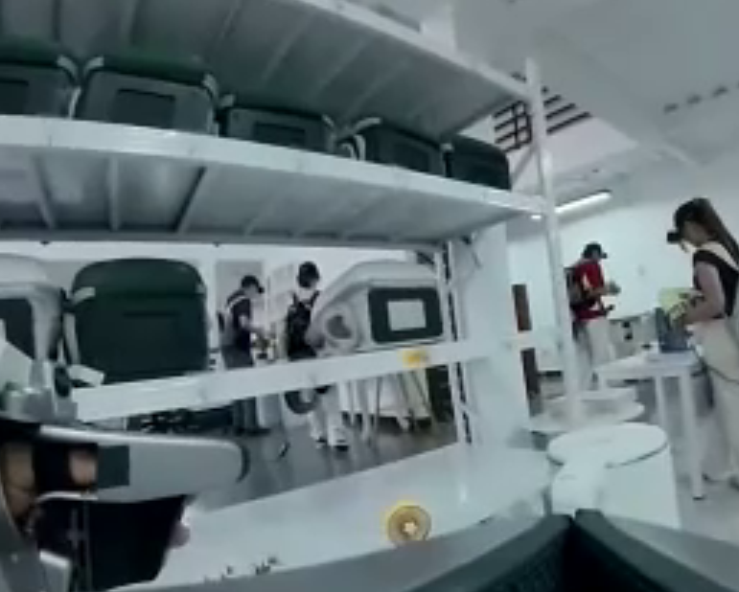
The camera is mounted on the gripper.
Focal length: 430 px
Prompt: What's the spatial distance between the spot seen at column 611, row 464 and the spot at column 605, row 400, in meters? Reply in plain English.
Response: That's roughly 1.38 m.

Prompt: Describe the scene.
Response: A shelving unit holding several bulky containers fills much of the view, with a small round object on its lower surface. Behind it is a bright room where several people are standing, some of them wearing caps and backpacks. Part of a gripper shows at the lower left.

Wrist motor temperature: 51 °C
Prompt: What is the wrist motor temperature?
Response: 51 °C

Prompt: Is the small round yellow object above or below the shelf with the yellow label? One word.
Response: Below

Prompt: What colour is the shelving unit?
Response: The shelving unit is white.

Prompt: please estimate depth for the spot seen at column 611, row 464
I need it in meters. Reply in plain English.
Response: Roughly 0.35 m from the viewpoint.

